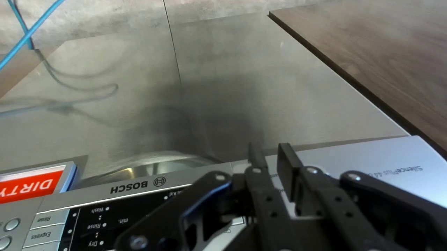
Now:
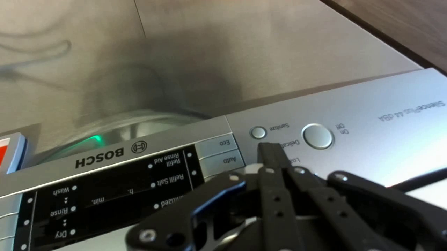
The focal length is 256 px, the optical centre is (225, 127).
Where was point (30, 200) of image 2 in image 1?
[74, 214]
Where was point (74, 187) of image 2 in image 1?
[107, 208]
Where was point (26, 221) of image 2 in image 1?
[70, 230]
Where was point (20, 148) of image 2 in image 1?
[71, 174]
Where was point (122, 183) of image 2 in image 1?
[143, 209]
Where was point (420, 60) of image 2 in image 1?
[410, 127]
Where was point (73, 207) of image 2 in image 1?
[104, 224]
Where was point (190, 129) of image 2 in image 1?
[201, 171]
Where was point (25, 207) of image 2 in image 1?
[70, 219]
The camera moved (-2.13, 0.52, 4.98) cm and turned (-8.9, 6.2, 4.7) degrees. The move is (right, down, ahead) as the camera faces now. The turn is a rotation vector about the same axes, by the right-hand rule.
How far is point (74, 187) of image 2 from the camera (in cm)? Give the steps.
Match in image 1: (107, 208)
Lens distortion: small
With the camera's turn undone = (107, 208) rotated by (8.9, -6.2, -4.7) degrees = (83, 180)
Parallax in x = 83 − 74 = 9 px, too small to triangulate
Depth by eye ≈ 17.5 cm
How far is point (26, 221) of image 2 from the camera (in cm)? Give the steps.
Match in image 1: (70, 230)
Lens distortion: small
With the camera's turn undone = (70, 230) rotated by (8.9, -6.2, -4.7) degrees = (47, 205)
Parallax in x = 47 − 26 = 21 px
Pixels from centre = 47 − 225 = -178 px
Depth = (focal length × move right − pixels from centre × move ahead) ÷ parallax = (256 × (-2.13) − (-178) × 4.98) ÷ 21 = (-545.28 − (-886.44)) ÷ 21 = 341.16 ÷ 21 = 16.2 cm
